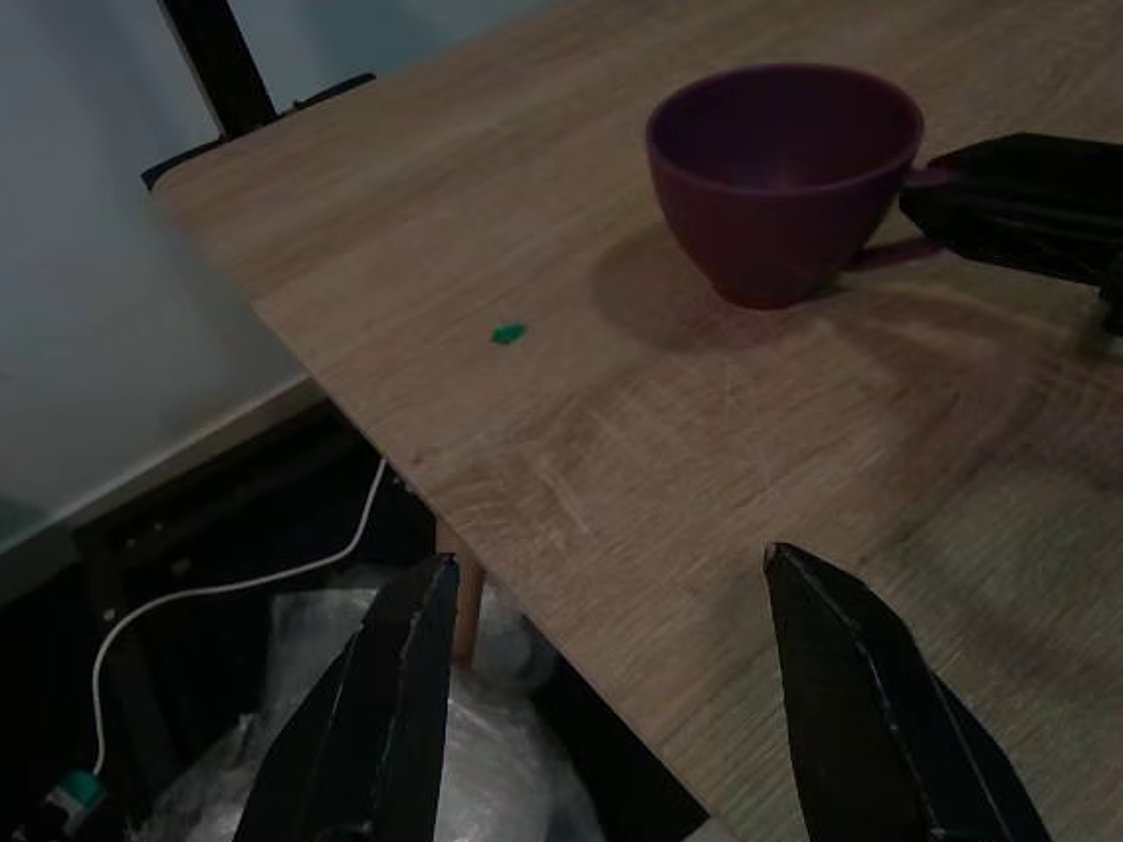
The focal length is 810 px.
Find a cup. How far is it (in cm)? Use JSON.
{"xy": [783, 171], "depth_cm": 34.2}
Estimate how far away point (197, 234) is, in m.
0.438
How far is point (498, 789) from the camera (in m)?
0.693
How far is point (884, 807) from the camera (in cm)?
7.5
